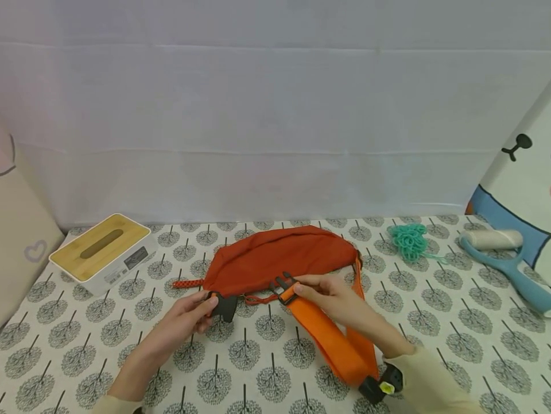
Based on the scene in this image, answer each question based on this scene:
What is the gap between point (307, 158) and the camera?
560mm

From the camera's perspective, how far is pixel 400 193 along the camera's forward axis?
0.644 metres

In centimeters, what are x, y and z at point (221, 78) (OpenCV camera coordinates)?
(-8.6, -22.9, 43.4)

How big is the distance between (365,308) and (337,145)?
33.5 cm

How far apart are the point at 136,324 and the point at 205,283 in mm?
142

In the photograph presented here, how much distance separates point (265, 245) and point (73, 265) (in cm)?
36.1

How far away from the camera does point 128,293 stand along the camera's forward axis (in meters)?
0.506

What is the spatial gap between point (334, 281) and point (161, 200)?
41.7cm

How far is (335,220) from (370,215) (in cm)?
8.6

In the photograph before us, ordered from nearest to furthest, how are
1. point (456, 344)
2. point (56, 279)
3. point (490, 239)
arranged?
point (456, 344), point (56, 279), point (490, 239)

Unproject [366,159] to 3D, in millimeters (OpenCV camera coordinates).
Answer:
(186, -108, 580)

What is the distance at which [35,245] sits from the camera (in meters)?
0.530

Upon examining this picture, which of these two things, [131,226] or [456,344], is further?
[131,226]

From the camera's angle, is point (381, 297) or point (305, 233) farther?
point (305, 233)

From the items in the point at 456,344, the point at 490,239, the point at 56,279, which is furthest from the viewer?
the point at 490,239

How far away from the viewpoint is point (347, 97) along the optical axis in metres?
0.492

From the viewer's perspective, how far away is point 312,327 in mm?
390

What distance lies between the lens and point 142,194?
0.587m

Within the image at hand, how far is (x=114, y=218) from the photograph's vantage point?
56.9 centimetres

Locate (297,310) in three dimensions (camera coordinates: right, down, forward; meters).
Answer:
(0.032, 0.166, 0.400)

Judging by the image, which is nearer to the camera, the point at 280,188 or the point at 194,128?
the point at 194,128

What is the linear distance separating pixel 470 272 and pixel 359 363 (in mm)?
352

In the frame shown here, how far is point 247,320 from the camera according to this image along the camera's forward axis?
18.85 inches
